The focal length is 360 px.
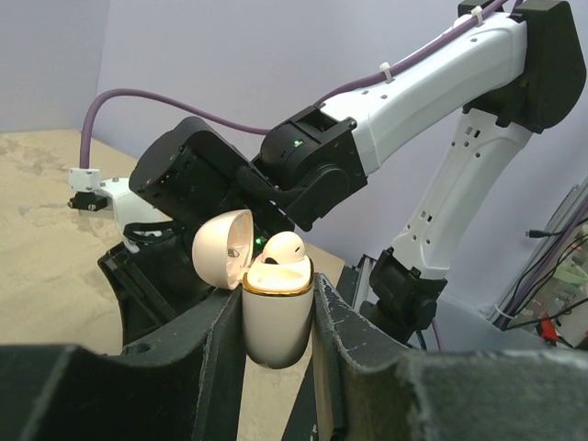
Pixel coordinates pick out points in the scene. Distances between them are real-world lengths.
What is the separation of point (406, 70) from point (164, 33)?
0.660 metres

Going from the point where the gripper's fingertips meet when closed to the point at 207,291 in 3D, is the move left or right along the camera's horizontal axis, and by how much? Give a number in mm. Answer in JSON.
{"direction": "left", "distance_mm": 74}

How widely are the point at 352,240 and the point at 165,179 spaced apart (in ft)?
1.970

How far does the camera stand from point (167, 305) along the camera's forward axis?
0.301m

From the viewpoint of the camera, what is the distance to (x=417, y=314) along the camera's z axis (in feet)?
1.430

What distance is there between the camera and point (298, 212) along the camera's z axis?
267 mm

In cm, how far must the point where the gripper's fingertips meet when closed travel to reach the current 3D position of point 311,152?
13.5

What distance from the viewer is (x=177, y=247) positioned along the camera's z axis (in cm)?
29.6

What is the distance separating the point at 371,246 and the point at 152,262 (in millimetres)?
561

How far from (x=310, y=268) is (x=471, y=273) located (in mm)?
710

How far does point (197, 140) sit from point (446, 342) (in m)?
0.556

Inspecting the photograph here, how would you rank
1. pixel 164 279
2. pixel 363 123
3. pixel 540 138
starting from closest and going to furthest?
1. pixel 363 123
2. pixel 164 279
3. pixel 540 138

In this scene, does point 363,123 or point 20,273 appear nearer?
point 363,123

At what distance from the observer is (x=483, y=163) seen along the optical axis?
14.72 inches

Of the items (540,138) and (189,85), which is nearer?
(540,138)

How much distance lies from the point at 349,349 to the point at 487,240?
0.731 m

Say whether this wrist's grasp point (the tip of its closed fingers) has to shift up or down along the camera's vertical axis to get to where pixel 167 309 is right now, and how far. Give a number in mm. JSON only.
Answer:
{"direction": "down", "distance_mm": 48}

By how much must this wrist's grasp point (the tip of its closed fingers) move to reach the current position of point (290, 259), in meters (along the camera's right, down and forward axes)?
(0.005, -0.011, -0.020)

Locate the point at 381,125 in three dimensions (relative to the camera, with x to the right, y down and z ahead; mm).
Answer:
(64, -76, 278)

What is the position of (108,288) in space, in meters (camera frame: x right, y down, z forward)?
(-0.233, 0.079, 0.433)

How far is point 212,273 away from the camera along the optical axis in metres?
0.106

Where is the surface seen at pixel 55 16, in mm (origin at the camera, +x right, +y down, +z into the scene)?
(-469, -396, 680)

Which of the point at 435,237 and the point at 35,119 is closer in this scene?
the point at 435,237

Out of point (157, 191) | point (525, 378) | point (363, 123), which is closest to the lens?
point (525, 378)

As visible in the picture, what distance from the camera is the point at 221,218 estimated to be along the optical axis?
11.4cm

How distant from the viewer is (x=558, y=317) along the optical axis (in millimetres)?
770

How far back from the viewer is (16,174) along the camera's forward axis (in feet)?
1.892
